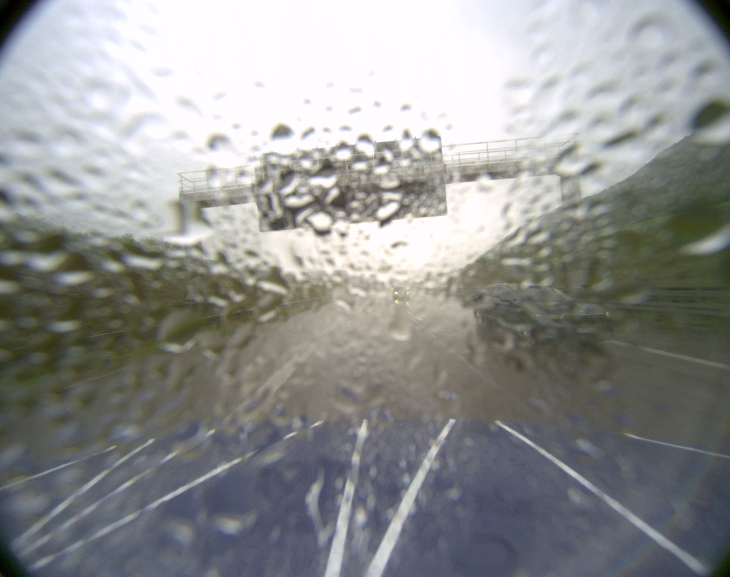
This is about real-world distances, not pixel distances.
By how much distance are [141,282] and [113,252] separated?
3.30 meters

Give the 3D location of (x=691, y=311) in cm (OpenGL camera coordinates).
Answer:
(1040, -64, -820)

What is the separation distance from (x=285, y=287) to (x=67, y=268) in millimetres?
23009

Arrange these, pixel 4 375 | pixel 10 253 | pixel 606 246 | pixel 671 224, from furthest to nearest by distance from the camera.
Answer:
pixel 606 246 → pixel 671 224 → pixel 10 253 → pixel 4 375

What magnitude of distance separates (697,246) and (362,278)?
46583 millimetres

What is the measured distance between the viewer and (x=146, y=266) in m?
16.8

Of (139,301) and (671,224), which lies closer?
(139,301)

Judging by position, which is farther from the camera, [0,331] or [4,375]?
[0,331]

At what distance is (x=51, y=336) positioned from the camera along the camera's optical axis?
7.75 meters

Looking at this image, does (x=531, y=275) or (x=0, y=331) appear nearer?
(x=0, y=331)

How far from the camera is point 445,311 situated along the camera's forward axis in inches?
560

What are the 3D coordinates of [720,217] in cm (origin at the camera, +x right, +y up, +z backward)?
(4733, 980, -3425)

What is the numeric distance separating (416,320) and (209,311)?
37.5 feet

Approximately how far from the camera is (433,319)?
12618 millimetres

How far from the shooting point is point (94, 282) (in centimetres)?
1157

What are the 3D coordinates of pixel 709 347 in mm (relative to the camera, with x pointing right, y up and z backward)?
(10153, -1656, -7586)

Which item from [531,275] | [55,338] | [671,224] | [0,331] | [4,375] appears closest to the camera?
[4,375]

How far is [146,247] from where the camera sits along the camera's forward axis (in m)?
17.0

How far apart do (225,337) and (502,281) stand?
7572 centimetres

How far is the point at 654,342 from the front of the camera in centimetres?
910

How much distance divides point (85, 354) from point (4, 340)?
4.26 m

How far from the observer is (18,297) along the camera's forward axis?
8.42 meters

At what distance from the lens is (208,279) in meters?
21.2
